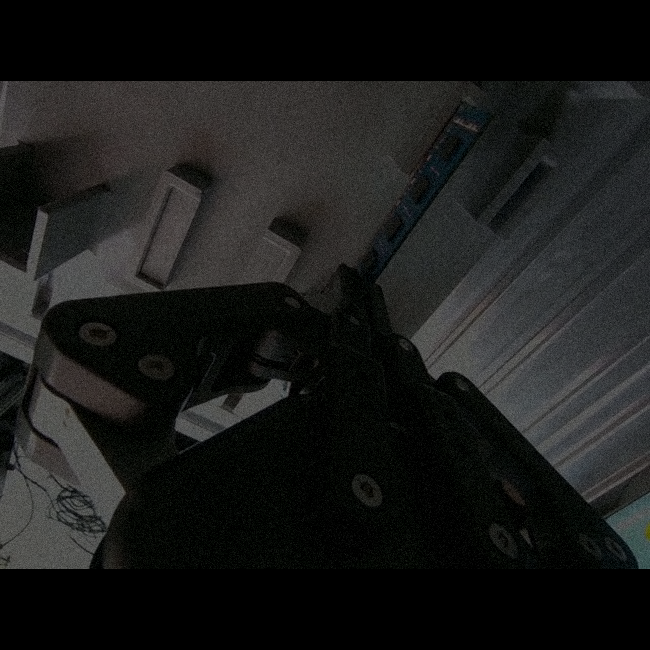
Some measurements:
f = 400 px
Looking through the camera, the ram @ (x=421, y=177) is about 139mm away.
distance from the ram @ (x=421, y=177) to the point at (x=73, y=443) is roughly 126mm
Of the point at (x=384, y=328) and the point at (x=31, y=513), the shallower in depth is the point at (x=384, y=328).
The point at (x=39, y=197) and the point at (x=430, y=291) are 189mm apart.
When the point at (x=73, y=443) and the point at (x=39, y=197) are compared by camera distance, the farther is the point at (x=39, y=197).
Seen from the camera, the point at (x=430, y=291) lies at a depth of 196mm.
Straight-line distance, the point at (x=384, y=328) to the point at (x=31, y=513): 2046mm.
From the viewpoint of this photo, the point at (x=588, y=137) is 161mm away.
